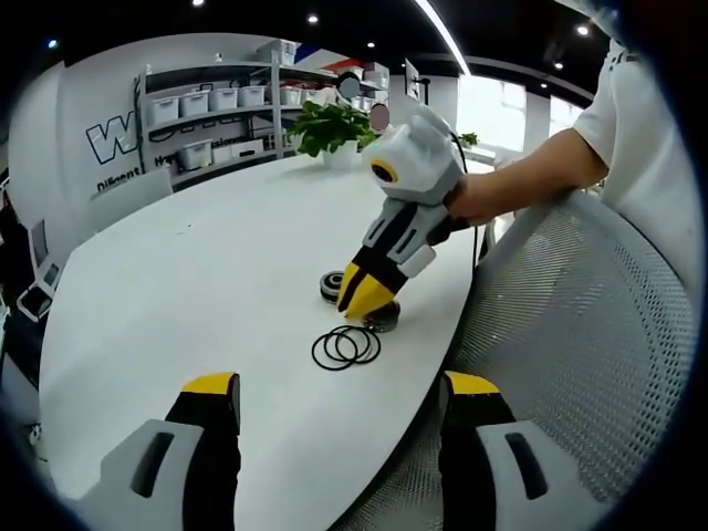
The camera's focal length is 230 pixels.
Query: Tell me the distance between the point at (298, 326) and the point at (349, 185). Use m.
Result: 0.560 m
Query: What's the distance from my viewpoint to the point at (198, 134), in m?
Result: 1.886 m
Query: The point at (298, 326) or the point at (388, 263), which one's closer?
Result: The point at (388, 263)
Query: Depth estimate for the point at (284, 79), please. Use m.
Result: 2.314 m
